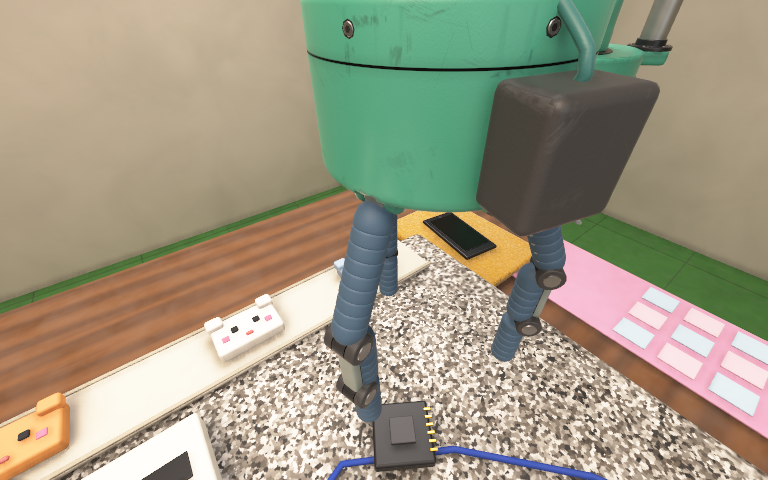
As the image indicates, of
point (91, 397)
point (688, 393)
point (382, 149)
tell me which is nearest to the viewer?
point (382, 149)

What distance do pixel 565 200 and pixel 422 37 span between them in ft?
0.175

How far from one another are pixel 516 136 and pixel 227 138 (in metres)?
1.968

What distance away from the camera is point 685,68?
1.514 metres

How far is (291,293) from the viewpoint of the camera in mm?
506

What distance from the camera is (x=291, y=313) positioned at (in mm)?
474

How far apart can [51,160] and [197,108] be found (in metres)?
0.627

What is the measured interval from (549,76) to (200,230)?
214.7 centimetres

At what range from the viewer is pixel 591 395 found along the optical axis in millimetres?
381

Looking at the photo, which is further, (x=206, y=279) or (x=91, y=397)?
(x=206, y=279)

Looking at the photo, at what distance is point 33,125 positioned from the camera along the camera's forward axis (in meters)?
1.290

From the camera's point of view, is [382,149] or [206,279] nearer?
[382,149]

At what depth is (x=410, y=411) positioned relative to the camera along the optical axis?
0.355 metres

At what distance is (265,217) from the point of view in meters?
2.049

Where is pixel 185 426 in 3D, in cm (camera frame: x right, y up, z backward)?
(-20.5, -19.2, -33.1)

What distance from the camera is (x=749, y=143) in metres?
1.443

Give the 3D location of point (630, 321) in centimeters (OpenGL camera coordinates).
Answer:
(39.4, -13.0, -51.4)

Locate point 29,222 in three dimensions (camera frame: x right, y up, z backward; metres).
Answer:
(-1.571, 0.078, -1.423)

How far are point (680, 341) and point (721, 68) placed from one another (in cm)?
168.1

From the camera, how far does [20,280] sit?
150.2 cm

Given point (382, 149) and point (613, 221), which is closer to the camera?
point (382, 149)

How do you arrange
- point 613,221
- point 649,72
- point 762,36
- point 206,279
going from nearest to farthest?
point 206,279, point 762,36, point 649,72, point 613,221

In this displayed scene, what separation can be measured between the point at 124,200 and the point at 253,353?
166.3 cm
